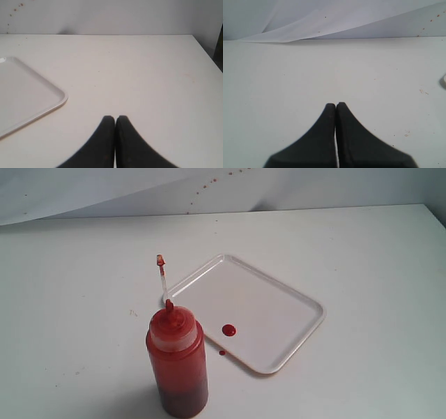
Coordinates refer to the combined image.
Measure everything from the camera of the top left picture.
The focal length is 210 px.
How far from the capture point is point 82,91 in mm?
459

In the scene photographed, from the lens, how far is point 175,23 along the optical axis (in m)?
0.69

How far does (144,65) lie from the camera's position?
552 mm

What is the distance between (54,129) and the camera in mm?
368

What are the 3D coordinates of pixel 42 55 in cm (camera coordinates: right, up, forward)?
(-19.2, 7.8, 59.6)

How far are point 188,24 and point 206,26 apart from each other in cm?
5.5

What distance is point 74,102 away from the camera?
427 millimetres

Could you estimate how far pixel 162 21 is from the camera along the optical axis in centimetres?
68.9

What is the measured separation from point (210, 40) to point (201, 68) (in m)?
0.22

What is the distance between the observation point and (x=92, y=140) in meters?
0.09

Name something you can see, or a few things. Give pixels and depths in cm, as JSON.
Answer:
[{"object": "white tray", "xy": [16, 95], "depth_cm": 44.3}]

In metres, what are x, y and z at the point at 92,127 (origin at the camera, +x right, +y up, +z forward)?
(-0.032, -0.075, 0.371)

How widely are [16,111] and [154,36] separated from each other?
1.627ft

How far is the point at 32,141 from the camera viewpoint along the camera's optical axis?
1.136ft

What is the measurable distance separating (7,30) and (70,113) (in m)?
0.48

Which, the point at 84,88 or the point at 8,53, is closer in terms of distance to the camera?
the point at 84,88

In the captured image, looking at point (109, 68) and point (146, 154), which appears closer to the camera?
point (146, 154)

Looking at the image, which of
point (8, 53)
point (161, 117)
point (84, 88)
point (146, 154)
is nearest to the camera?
point (146, 154)
